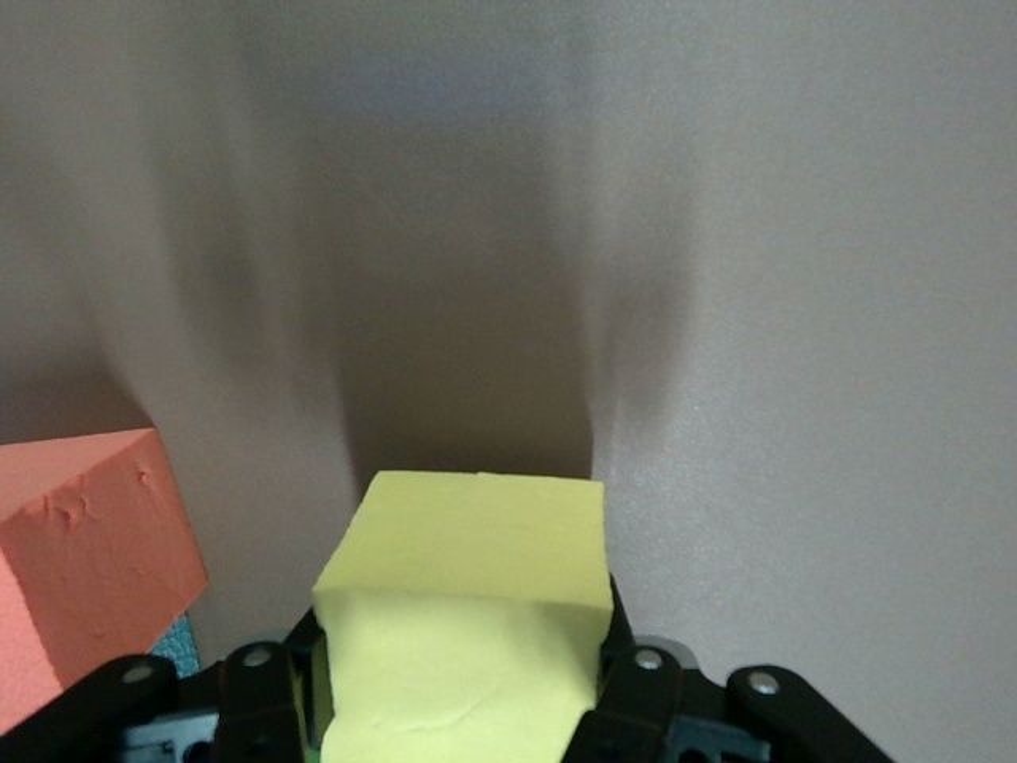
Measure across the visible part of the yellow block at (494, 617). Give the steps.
Real size ≈ 5.9 cm
Opposite edges: (318, 617), (609, 617)
Size in pixels = 609 - 318 = 291 px
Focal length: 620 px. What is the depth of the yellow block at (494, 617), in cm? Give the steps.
Depth = focal length · real size / size in pixels = 620 · 5.9 / 291 = 12.6 cm
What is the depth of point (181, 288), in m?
0.181
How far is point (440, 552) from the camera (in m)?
0.136
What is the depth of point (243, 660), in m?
0.113
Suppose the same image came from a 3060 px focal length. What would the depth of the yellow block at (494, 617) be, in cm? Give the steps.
Depth = focal length · real size / size in pixels = 3060 · 5.9 / 291 = 62.0 cm
